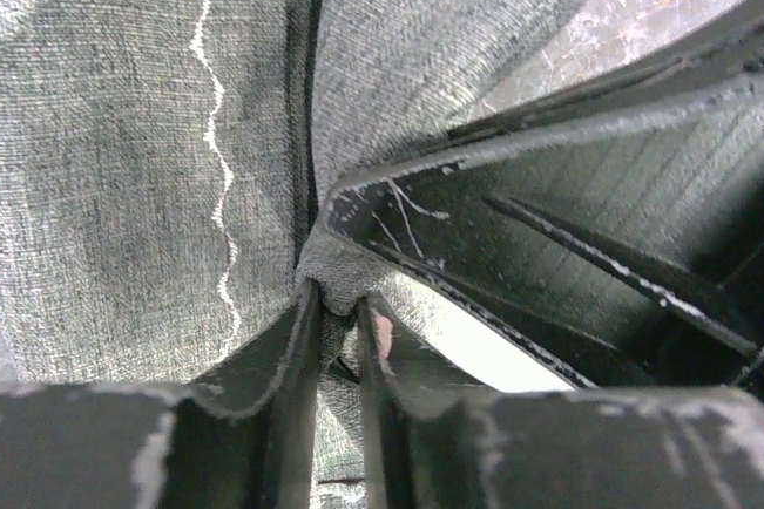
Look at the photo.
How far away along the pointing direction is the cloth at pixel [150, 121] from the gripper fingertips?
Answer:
0.018m
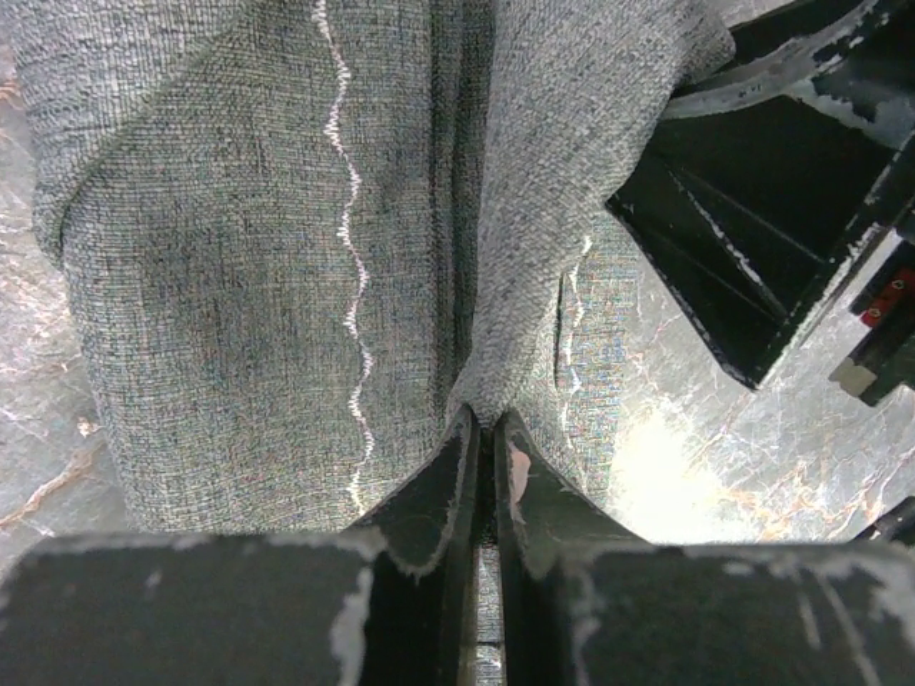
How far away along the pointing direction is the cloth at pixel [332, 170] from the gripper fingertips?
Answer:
0.038m
